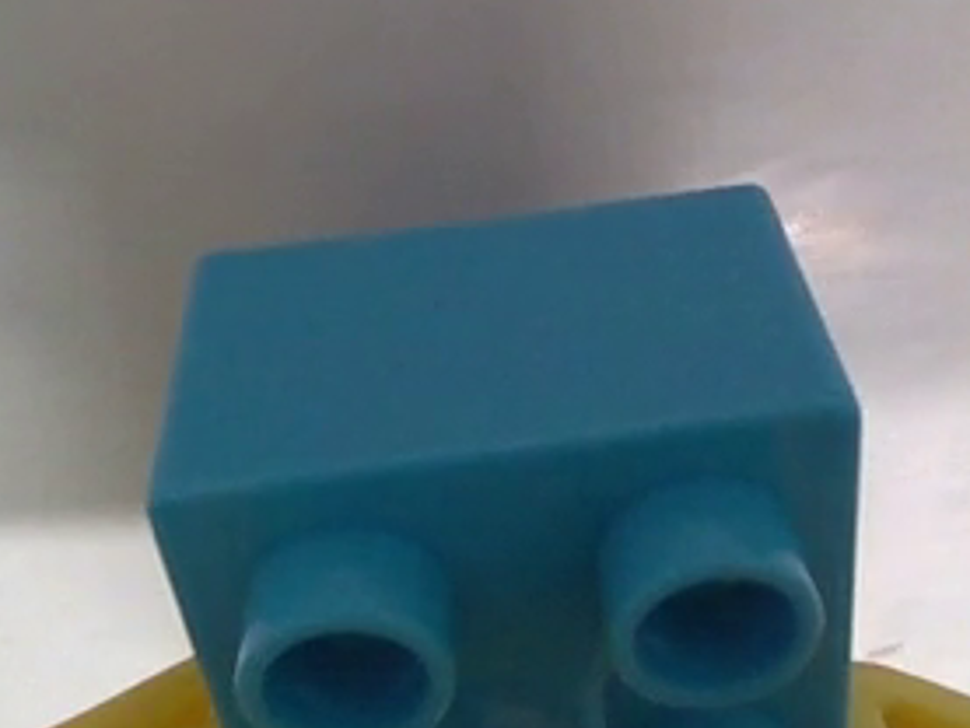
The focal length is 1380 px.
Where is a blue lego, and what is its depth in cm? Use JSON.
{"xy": [502, 491], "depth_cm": 6.0}
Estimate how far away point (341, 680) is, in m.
0.06
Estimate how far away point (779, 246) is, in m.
0.07
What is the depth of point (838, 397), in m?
0.06
